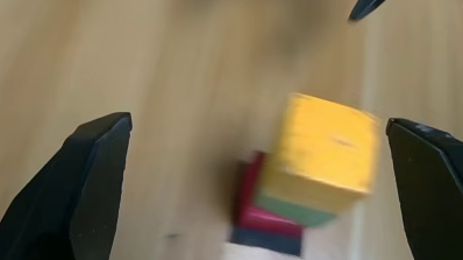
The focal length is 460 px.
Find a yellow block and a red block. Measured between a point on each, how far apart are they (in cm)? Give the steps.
Yellow block: at (319, 167), depth ≈ 20.3 cm
Red block: at (251, 218), depth ≈ 28.2 cm
Gap across the image ≈ 4.8 cm
Depth gap = 28.2 − 20.3 = 7.9 cm
Straight-line distance = √(gap across the image² + depth gap²) = √(4.8² + 7.9²) = 9.2 cm
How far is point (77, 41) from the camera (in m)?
0.341
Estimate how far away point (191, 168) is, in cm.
31.0
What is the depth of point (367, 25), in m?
0.377
